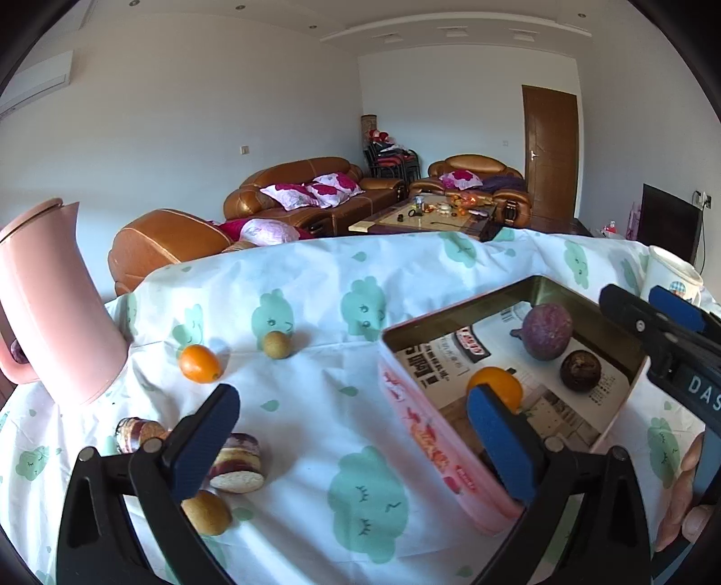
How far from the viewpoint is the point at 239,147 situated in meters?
2.255

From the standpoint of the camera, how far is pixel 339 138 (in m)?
3.473

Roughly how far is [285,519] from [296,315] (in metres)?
0.189

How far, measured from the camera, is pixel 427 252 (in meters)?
0.273

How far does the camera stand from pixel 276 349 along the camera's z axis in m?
0.232

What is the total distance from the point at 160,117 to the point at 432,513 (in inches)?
106.72

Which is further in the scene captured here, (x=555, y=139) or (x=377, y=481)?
(x=555, y=139)

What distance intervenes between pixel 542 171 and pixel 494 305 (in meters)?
4.405

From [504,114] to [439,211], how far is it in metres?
2.858

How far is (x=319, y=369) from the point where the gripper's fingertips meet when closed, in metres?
0.093

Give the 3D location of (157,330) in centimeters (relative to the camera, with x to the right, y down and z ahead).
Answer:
(-22.7, 2.6, 26.2)

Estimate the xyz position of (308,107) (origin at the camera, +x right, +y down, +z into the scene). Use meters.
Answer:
(-0.556, -2.579, 2.828)

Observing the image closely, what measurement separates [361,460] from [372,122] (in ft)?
15.930

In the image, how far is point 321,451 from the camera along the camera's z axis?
0.514ft

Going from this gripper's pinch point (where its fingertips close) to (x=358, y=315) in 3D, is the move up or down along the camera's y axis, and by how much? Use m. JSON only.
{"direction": "up", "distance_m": 0.027}

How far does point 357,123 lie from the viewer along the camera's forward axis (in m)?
3.710

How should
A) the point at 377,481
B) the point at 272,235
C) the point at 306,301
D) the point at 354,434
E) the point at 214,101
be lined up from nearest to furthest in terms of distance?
the point at 377,481 → the point at 354,434 → the point at 306,301 → the point at 272,235 → the point at 214,101

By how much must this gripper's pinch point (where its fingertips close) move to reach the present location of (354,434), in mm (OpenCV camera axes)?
(2, 47, 34)

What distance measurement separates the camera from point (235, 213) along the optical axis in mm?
2238

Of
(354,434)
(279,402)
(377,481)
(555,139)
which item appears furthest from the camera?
(555,139)

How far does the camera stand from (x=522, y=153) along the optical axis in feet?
9.928

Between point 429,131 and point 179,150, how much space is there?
11.482 ft

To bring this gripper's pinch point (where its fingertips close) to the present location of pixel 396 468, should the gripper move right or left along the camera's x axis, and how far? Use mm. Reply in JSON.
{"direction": "right", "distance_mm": 26}

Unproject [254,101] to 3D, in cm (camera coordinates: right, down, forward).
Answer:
(-103.5, -218.2, 217.9)

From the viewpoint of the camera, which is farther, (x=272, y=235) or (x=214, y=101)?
(x=214, y=101)

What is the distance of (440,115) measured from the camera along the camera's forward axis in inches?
130.03

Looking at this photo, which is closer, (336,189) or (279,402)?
(279,402)
